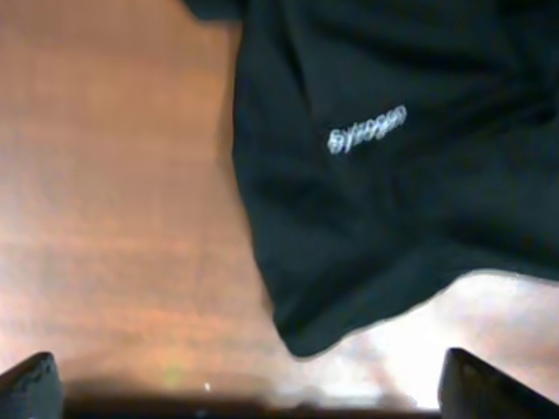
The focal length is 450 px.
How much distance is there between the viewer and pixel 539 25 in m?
0.288

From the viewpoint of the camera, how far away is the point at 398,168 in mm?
306

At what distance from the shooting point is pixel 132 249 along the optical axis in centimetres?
30.3

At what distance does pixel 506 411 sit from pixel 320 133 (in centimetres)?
22.7

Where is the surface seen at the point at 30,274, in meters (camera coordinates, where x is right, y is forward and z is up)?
(-0.171, 0.296, -0.044)

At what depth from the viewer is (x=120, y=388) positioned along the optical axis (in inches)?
13.33

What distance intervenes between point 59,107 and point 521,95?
294 millimetres

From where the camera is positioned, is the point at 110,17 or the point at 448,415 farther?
the point at 110,17

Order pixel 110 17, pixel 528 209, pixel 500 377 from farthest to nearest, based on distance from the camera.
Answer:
pixel 528 209
pixel 110 17
pixel 500 377

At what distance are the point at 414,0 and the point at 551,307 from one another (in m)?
0.281

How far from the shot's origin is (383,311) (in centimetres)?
32.5

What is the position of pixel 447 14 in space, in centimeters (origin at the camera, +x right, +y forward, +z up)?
(9.8, 26.7, 11.4)

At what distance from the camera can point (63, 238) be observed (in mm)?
291

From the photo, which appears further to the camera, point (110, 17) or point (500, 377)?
point (110, 17)

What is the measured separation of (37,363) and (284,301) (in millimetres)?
246

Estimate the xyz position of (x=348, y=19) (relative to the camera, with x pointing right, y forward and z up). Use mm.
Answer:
(39, 257, 108)

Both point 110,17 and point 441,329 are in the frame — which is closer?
point 110,17

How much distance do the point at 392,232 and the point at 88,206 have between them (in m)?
0.207

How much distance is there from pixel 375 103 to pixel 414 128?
36 mm

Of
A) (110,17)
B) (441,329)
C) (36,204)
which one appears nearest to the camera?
(110,17)

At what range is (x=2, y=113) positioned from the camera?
0.851 ft

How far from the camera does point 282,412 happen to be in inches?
14.72

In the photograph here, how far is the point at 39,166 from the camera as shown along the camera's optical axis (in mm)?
274
